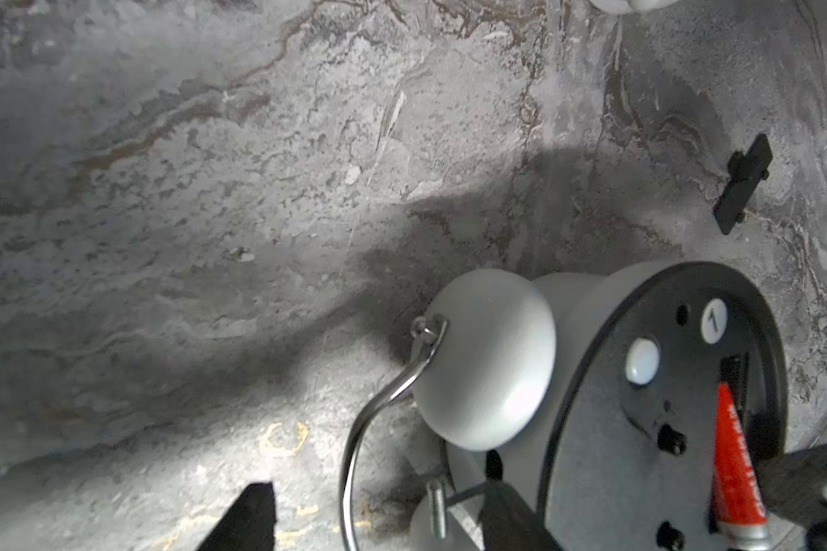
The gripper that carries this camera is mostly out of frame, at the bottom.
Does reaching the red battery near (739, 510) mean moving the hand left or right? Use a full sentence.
Compared with the jaws, the red battery near (739, 510) is off to the right.
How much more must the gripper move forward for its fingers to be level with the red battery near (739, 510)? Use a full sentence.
Projected onto the approach axis, the distance from the fingertips to the red battery near (739, 510) comes to 0.025 metres.
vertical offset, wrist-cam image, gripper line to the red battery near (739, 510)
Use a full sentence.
In the end effector frame, the vertical misalignment between the approach axis and the red battery near (739, 510) is 0.035 metres down.
